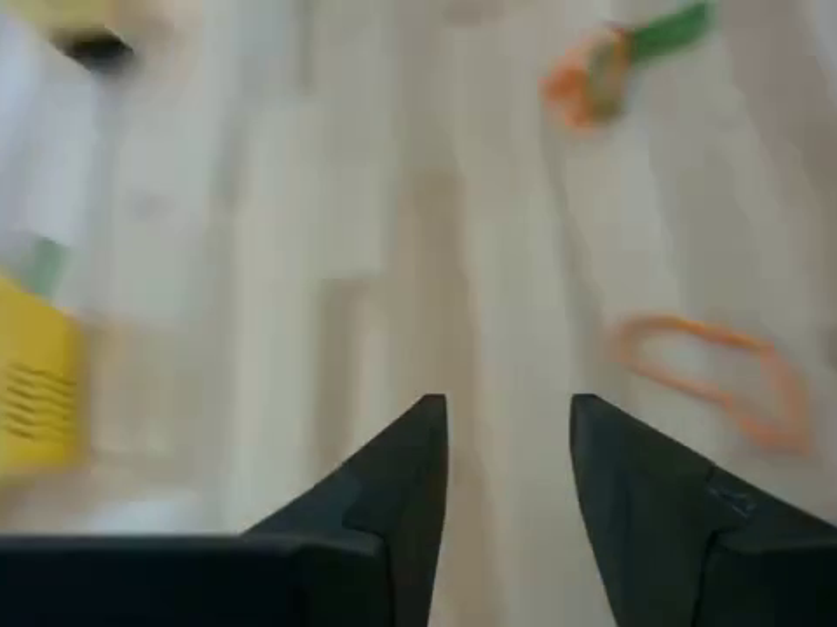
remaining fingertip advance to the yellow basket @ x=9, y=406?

about 151 millimetres

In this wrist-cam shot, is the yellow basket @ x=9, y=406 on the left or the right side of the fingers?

left

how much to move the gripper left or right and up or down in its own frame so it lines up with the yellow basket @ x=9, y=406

left: 236 millimetres; down: 82 millimetres

